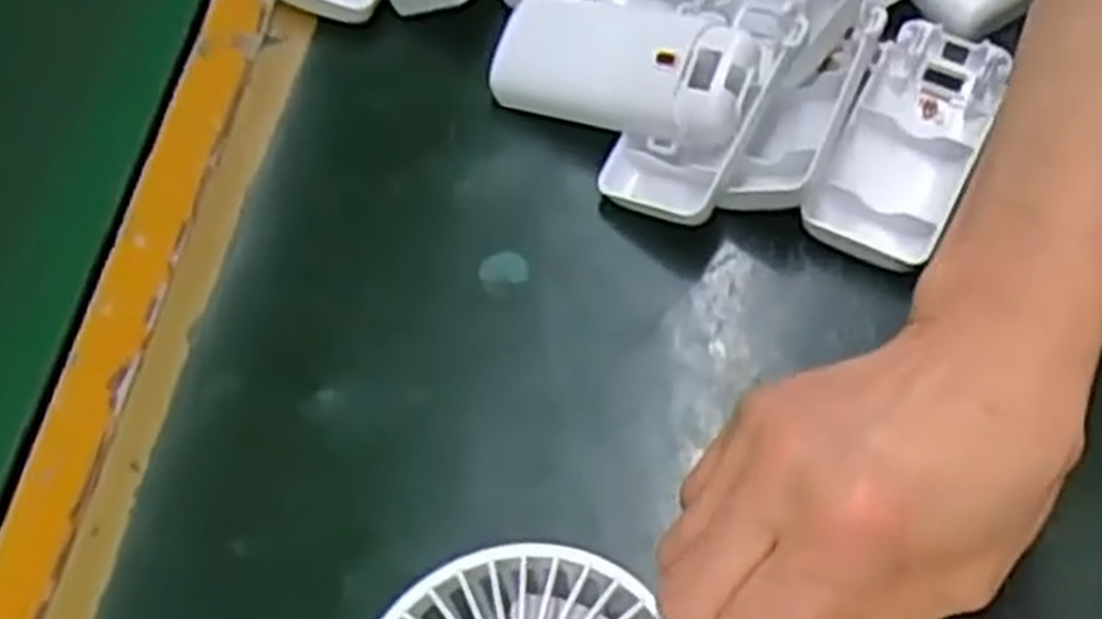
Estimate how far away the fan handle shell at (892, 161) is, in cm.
36.4
